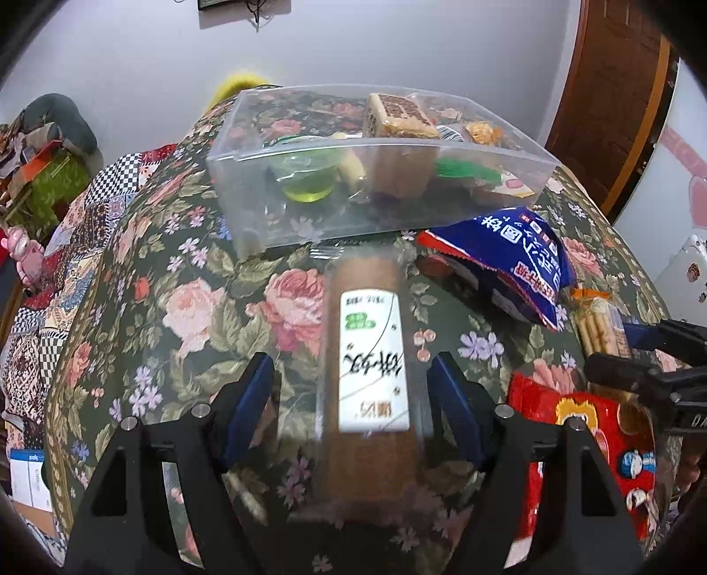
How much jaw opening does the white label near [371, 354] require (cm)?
The white label near [371, 354]: about 2.5cm.

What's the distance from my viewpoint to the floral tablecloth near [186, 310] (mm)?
The depth is 144mm.

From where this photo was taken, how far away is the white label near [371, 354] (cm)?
10.1cm from the camera.

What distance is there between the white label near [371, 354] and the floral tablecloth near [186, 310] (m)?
Just about 0.119m.

